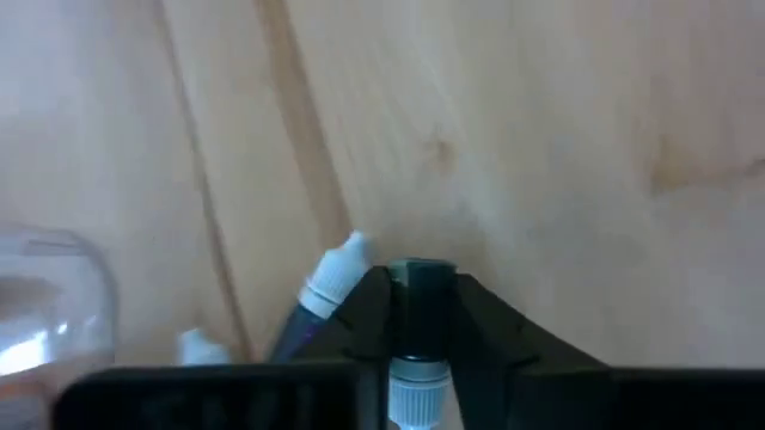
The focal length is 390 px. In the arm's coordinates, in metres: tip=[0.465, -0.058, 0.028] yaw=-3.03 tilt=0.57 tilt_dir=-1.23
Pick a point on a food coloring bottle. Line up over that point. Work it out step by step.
Food coloring bottle: pixel (418, 313)
Going straight down, the gripper lands at: (421, 286)
Gap right in the image ≈ 0.000 m
Gap up in the image ≈ -0.006 m
Image right, in the arm's axes = (cos(yaw), sin(yaw)) = (cos(-3.03), sin(-3.03)) = (-0.994, -0.111)
Image up, in the arm's axes = (-sin(yaw), cos(yaw)) = (0.111, -0.994)
Move = gap right × image right + gap up × image up = 0.000 × (-0.994, -0.111) + (-0.006) × (0.111, -0.994) = (-0.001, 0.006) m
Target = tip + move = (0.465, -0.058) + (-0.001, 0.006) = (0.464, -0.052) m
Length of the move = √((-0.001)² + 0.006²) = 0.006 m
Lined up to begin with (within 0.02 m)? 0.006 < 0.02, so yes
